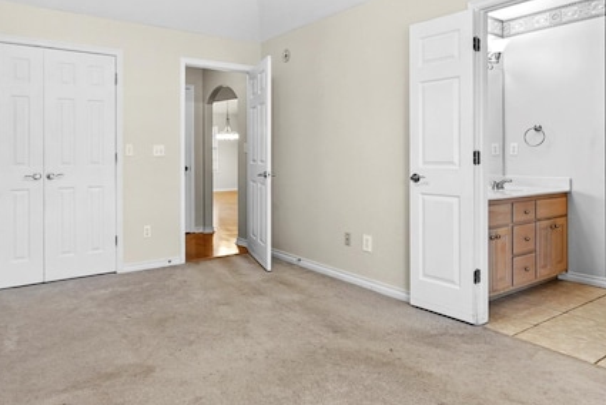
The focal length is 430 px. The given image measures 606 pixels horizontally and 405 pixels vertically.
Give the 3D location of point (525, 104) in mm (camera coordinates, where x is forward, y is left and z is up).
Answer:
(4533, -2236, 1012)

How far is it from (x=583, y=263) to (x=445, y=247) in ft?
6.16

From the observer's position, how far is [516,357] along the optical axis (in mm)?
2603

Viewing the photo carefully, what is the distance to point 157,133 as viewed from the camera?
4.16m

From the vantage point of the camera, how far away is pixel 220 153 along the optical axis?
42.8 ft

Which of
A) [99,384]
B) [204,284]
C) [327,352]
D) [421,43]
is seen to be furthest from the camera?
[204,284]

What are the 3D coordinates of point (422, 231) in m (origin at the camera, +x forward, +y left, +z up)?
(3.24, -0.85, -0.20)

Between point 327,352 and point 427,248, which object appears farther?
point 427,248

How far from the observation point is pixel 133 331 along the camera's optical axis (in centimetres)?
272

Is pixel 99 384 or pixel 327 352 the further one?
pixel 327 352

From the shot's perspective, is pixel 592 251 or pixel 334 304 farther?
pixel 592 251

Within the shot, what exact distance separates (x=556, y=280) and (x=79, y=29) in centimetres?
499

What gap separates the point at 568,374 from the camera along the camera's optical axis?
7.97 ft

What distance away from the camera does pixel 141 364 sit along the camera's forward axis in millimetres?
2311

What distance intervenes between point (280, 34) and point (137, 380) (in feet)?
11.9

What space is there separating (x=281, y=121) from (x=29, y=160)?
8.17ft

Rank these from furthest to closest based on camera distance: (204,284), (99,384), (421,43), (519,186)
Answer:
(519,186), (204,284), (421,43), (99,384)

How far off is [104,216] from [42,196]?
580 millimetres

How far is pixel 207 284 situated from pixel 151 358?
1.39 meters

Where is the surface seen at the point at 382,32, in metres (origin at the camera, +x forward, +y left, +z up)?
(3.46, -0.64, 1.40)

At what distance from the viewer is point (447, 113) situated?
3.02m

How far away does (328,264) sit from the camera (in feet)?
13.6

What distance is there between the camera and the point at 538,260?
3900 millimetres
